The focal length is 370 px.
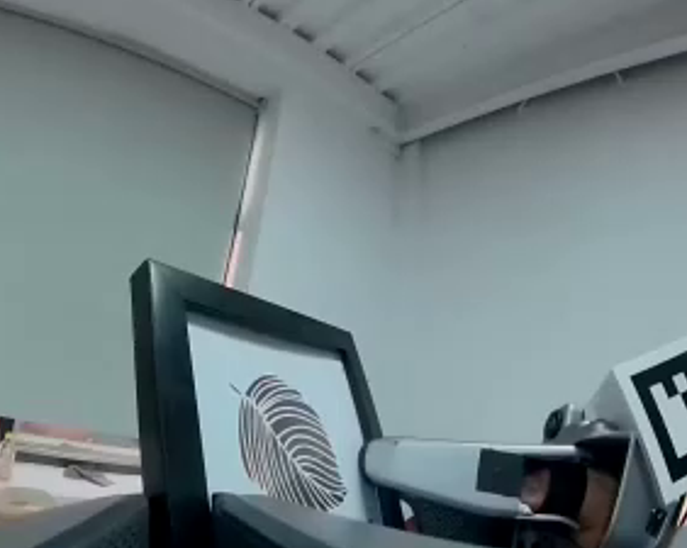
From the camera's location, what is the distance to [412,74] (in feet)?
8.92

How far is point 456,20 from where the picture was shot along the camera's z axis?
2.25 metres

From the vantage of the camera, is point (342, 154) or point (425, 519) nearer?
point (425, 519)

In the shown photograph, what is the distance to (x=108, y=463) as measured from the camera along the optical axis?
1579mm

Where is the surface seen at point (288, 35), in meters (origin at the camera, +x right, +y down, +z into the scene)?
(-0.244, -1.557, 2.261)

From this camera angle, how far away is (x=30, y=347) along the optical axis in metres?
1.29

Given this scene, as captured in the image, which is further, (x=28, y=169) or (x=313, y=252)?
(x=313, y=252)

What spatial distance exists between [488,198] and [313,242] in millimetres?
1245

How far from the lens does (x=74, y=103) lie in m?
1.54

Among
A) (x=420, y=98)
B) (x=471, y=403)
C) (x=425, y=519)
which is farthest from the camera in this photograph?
(x=420, y=98)

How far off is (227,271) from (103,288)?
0.75m

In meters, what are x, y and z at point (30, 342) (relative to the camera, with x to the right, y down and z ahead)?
(-1.456, 0.310, 1.293)

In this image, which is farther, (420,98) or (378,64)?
(420,98)

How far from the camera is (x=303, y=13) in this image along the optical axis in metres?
2.19

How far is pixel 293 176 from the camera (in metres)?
2.29

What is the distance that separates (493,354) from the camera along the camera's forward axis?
2.33m

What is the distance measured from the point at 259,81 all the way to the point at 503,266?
191.8cm

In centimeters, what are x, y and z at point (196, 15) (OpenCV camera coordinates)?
(-69.1, -149.6, 178.9)

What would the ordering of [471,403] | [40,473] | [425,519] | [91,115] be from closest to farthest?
1. [425,519]
2. [40,473]
3. [91,115]
4. [471,403]

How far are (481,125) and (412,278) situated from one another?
122.9 cm

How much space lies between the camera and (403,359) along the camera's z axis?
2.64 metres

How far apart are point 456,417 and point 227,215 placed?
187.3 centimetres

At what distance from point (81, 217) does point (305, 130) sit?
1.51 meters
